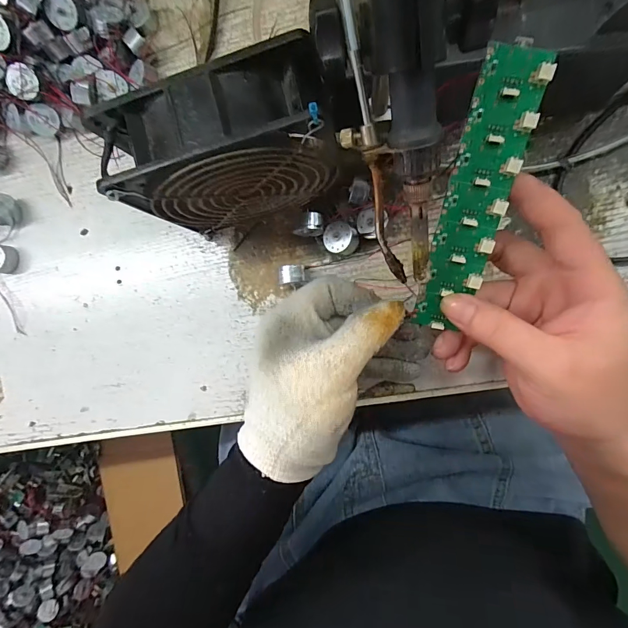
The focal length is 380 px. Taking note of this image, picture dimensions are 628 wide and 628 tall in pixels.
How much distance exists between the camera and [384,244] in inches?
7.54

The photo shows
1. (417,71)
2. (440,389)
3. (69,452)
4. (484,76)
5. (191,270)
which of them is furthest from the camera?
(69,452)

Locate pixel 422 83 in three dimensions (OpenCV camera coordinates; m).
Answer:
(0.042, -0.090, 0.146)

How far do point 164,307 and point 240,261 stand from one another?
0.244 feet

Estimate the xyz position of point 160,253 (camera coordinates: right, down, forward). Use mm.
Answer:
(-126, -49, 307)

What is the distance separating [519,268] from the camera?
217 millimetres

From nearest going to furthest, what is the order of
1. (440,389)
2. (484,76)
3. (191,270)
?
(484,76)
(440,389)
(191,270)

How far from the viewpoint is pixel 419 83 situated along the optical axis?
0.146 m

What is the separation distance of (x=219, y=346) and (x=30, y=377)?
0.574ft

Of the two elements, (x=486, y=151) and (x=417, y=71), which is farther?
(x=486, y=151)

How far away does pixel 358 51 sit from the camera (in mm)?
150

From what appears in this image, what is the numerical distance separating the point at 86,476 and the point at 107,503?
4.7 cm

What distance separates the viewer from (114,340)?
314 mm

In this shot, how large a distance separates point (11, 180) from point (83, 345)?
0.159 meters

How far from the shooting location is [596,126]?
258 mm

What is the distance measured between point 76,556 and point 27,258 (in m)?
0.433

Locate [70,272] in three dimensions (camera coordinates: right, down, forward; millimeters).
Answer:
(-209, -36, 322)

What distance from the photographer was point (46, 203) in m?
0.320

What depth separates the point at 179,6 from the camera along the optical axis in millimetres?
300

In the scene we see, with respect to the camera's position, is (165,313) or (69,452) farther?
(69,452)

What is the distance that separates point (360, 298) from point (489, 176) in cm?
9.2

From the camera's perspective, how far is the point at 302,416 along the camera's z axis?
0.196m

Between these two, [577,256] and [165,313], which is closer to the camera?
[577,256]
